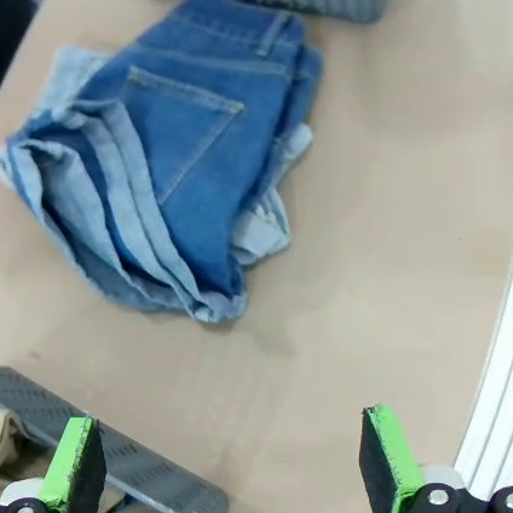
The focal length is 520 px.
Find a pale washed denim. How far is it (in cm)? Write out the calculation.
Location: (140, 178)
Edge pixels: (60, 111), (275, 181)
Apparent size = √((275 - 60)² + (181 - 111)²) = 226 px
Real size ≈ 19.6 cm
Distance from the camera = focal length · real size / apparent size = 520 · 19.6 / 226 = 45.1 cm
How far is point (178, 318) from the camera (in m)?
0.473
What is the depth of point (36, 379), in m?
0.499
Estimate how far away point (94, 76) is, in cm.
49.8
